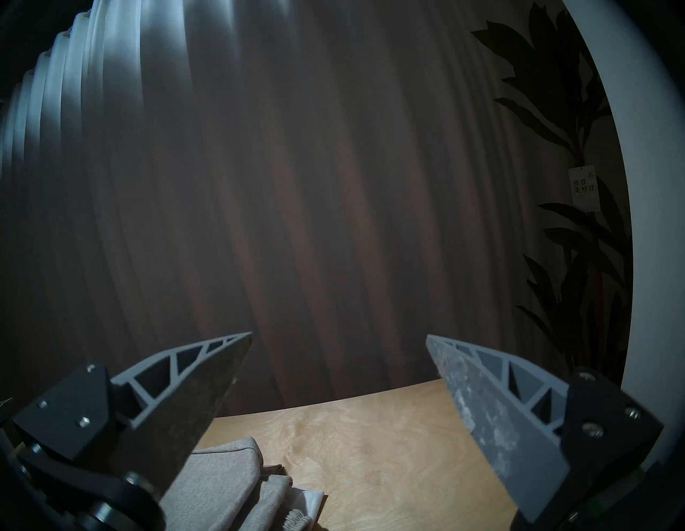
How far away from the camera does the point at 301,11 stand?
80.8cm

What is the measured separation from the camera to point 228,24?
844 mm

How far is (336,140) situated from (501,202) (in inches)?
24.20

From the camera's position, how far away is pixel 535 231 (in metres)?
0.875

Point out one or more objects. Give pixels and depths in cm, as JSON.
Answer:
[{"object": "pants", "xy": [222, 492], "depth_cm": 24.0}]

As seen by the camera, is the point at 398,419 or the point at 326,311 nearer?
the point at 398,419

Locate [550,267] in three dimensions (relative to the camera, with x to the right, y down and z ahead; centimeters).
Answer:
(79.9, 1.2, 89.0)

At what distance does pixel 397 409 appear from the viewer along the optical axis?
0.414m

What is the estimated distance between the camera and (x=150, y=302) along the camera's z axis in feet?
3.415

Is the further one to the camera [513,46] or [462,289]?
[462,289]

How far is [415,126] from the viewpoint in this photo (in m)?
0.848

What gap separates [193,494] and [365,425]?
0.263 meters

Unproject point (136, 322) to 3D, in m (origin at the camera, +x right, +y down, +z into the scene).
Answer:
(-0.912, 0.261, 1.065)

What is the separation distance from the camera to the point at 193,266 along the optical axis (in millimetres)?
995

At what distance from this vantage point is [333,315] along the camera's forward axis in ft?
3.237

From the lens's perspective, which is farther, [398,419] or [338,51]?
[338,51]

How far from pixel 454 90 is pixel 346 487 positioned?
109.3cm

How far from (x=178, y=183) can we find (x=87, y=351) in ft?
3.458
